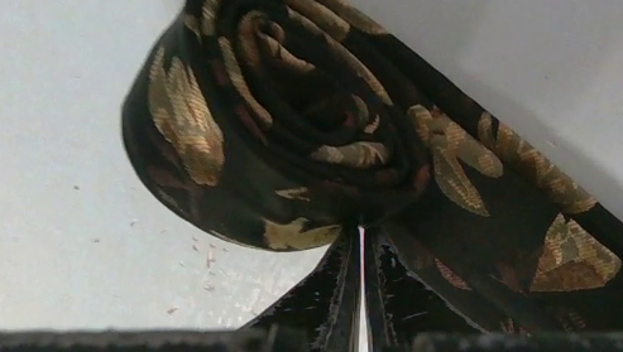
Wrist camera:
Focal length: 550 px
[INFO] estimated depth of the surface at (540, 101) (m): 0.133
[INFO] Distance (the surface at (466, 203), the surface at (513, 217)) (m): 0.013
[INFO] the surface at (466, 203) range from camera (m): 0.139
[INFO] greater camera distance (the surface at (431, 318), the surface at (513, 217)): surface at (513, 217)
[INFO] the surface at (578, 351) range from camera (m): 0.032
